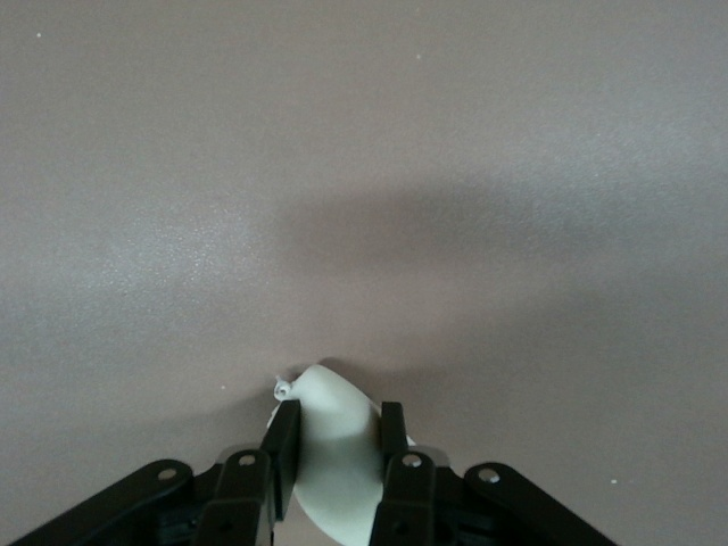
Compute the depth of the bun seen at (336, 443) in camera coordinates. (in cm)
15
If you stretched a string from the bun seen at (336, 443) straight to the spot at (72, 174), how long would it be (cm)?
14
Give me the depth of the spot at (640, 306). (in cm)
18
